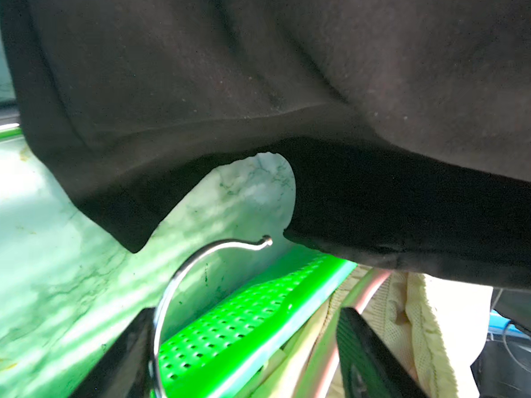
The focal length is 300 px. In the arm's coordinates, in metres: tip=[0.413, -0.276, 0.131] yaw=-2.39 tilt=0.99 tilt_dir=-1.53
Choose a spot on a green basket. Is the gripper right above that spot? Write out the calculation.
Green basket: pixel (212, 357)
Going straight down, the gripper lands at: (103, 279)
Gap right in the picture ~ 0.012 m
Gap up in the picture ~ -0.019 m
Picture right, in the arm's axes = (cos(yaw), sin(yaw)) = (cos(-2.39), sin(-2.39)) = (-0.731, -0.683)
Picture up, in the arm's axes = (-sin(yaw), cos(yaw)) = (0.683, -0.731)
Move = gap right * picture right + gap up * picture up = 0.012 * (-0.731, -0.683) + (-0.019) * (0.683, -0.731) = (-0.022, 0.006) m
Target = tip + move = (0.413, -0.276) + (-0.022, 0.006) = (0.391, -0.270) m
Distance to move = sqrt((-0.022)**2 + 0.006**2) = 0.023 m
Lined up (within 0.02 m)? 0.023 >= 0.02, so no
